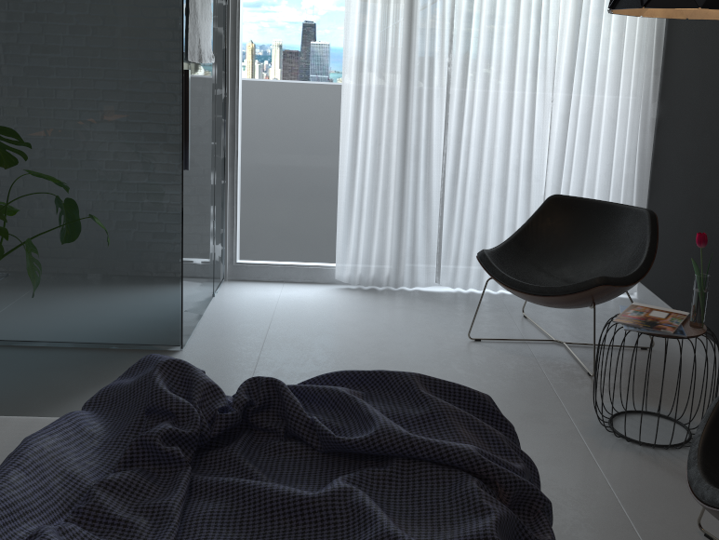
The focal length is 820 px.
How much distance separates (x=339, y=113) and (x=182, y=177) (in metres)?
1.43

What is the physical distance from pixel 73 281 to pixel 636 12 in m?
2.66

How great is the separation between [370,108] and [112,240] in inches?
67.6

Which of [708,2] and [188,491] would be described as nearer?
[188,491]

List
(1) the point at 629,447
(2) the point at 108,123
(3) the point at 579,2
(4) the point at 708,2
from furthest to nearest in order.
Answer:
(3) the point at 579,2
(2) the point at 108,123
(1) the point at 629,447
(4) the point at 708,2

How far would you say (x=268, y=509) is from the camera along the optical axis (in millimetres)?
1552

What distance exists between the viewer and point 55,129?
3595 mm

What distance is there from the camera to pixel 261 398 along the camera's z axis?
1.85m

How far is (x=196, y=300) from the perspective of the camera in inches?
163

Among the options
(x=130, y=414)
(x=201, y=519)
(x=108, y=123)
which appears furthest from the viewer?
(x=108, y=123)

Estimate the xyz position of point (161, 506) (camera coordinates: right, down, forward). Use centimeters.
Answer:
(-36, 43, 157)

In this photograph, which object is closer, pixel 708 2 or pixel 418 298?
pixel 708 2

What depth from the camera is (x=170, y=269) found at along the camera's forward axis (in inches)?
148

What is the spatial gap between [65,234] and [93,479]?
1971 millimetres

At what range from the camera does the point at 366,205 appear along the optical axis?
486cm

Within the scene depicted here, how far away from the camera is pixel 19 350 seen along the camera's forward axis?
378 centimetres

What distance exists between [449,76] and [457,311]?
1.33 metres

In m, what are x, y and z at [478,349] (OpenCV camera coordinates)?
(0.58, 0.38, 3.99)

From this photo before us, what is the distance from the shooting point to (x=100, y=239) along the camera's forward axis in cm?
372

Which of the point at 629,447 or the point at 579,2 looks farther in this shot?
the point at 579,2

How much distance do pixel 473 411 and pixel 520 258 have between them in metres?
2.37

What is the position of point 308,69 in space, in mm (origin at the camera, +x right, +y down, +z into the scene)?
(-299, -1170, 4744)

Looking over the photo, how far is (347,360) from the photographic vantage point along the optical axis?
3791 millimetres
